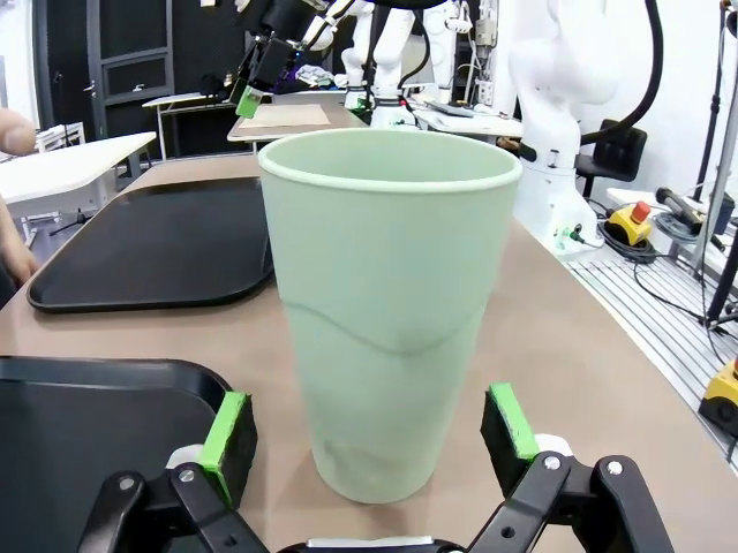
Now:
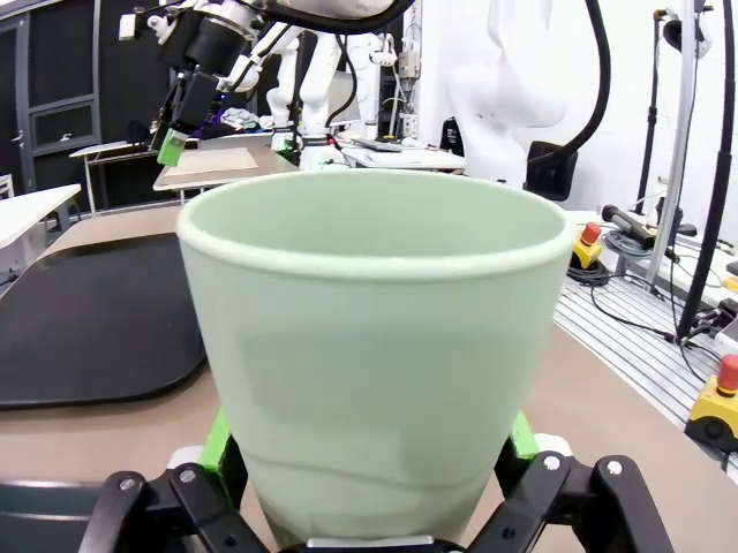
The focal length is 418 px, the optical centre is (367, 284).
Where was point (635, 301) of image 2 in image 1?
[677, 282]
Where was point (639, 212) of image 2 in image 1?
[697, 199]
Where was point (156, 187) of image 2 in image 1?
[230, 137]
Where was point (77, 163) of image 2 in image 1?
[150, 112]
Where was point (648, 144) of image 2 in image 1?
[710, 132]
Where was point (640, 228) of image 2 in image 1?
[690, 213]
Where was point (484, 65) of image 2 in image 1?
[543, 40]
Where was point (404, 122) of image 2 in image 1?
[479, 89]
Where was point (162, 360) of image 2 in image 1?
[230, 276]
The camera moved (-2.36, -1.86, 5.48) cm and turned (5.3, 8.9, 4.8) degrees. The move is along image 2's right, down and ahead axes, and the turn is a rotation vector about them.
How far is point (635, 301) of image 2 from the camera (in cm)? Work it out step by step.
Same point in image 1: (677, 282)
Lens distortion: too large to triangulate
Depth ≈ 72.8 cm
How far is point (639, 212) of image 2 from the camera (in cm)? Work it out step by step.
Same point in image 1: (697, 199)
Lens distortion: too large to triangulate
Depth ≈ 121.8 cm
